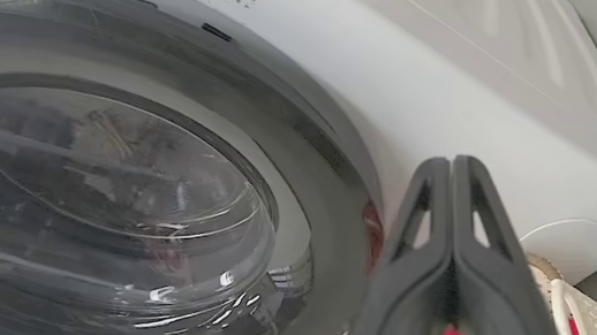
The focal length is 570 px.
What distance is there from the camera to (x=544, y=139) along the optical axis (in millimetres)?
436

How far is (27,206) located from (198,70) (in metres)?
0.32

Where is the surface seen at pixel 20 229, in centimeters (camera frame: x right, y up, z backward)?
(-26.3, -5.6, -63.5)

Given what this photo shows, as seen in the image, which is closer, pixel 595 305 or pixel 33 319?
pixel 595 305

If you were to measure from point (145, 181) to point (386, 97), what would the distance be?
24.4cm

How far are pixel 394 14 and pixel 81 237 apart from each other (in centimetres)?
40.5

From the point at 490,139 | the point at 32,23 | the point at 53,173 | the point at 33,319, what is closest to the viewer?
the point at 32,23

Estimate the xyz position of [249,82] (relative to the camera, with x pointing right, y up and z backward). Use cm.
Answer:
(-3.1, 5.6, -38.1)

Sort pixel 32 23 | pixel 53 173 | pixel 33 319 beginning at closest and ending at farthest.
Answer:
pixel 32 23 < pixel 53 173 < pixel 33 319

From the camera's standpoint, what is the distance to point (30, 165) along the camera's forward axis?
1.818 ft

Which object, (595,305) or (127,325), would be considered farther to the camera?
(127,325)

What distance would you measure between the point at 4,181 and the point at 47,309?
0.495 ft

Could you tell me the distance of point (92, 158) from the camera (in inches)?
21.05

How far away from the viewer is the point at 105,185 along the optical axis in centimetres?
57.1

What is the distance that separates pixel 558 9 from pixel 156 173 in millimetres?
516

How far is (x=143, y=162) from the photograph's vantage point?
531 millimetres

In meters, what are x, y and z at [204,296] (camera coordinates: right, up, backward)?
(-0.088, -0.126, -0.627)

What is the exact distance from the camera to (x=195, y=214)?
0.58 meters

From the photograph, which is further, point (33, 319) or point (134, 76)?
point (33, 319)

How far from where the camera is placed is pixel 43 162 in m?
0.55

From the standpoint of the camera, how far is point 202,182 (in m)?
0.54

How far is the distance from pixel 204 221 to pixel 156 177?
70mm

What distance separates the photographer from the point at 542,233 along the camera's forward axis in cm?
51.5
